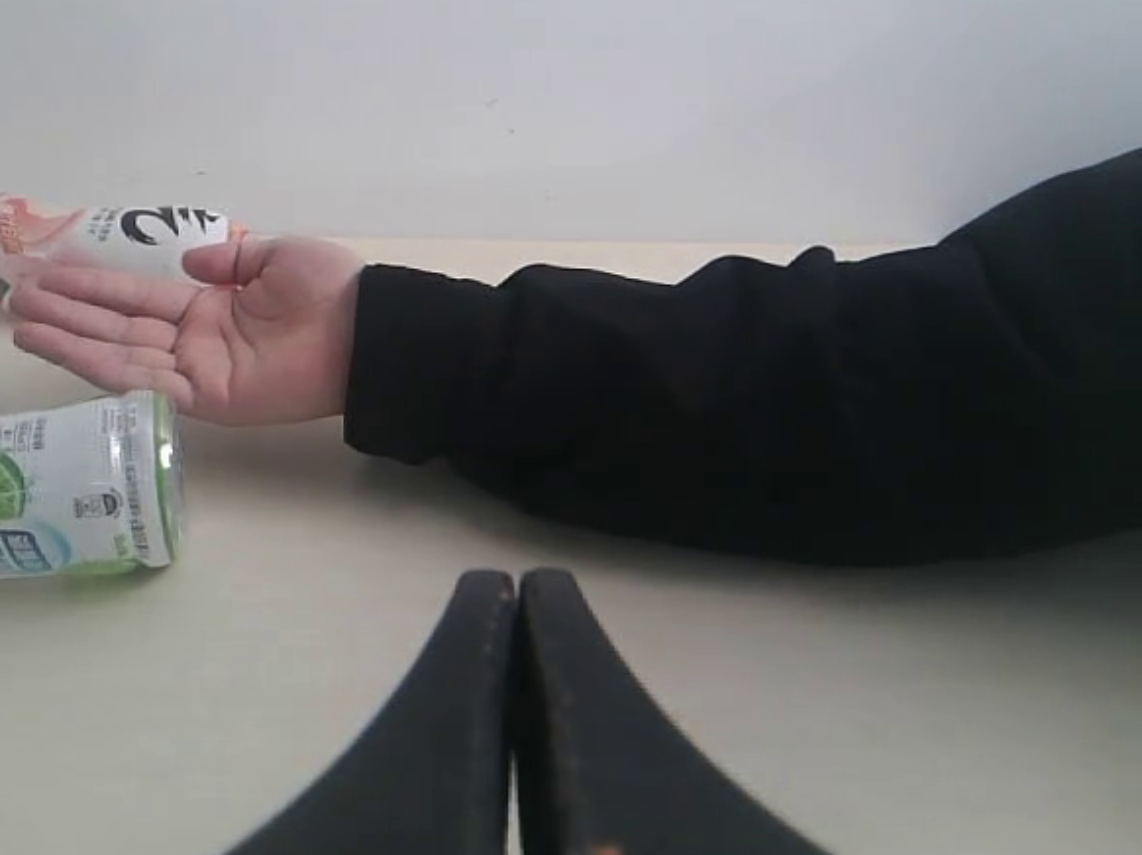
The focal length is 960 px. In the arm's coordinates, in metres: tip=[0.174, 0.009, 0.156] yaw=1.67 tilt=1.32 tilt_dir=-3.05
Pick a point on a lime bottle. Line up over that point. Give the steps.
Lime bottle: at (24, 493)
Spot straight below the gripper: below the image
Error right in the image ~ -0.166 m
Error up in the image ~ 0.182 m
Image right, in the arm's axes = (cos(yaw), sin(yaw)) = (cos(1.67), sin(1.67)) = (-0.099, 0.995)
Image up, in the arm's axes = (-sin(yaw), cos(yaw)) = (-0.995, -0.099)
Move = error right * image right + error up * image up = -0.166 * (-0.099, 0.995) + 0.182 * (-0.995, -0.099) = (-0.165, -0.183) m
New position = tip + move = (0.174, 0.009) + (-0.165, -0.183) = (0.009, -0.174) m
Length of the move = sqrt((-0.165)**2 + (-0.183)**2) = 0.246 m
Already lined up (within 0.02 m)? 0.246 >= 0.02, so no
